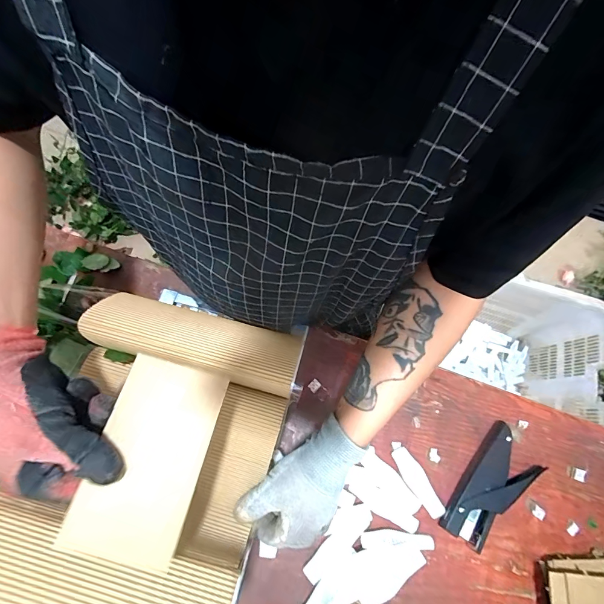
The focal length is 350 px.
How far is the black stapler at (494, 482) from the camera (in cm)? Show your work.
Edge pixels: (513, 435), (441, 527)
True size ≈ 14.7 cm
Size in pixels = √((513 − 441)² + (527 − 435)²) = 117 px
Depth = focal length × true size ÷ size in pixels = 350 × 14.7 ÷ 117 = 44.0 cm
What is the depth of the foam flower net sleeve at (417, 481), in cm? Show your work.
Edge pixels: (391, 444), (444, 513)
True size ≈ 11.1 cm
Size in pixels = √((444 − 391)² + (513 − 444)²) = 87 px
Depth = focal length × true size ÷ size in pixels = 350 × 11.1 ÷ 87 = 44.7 cm
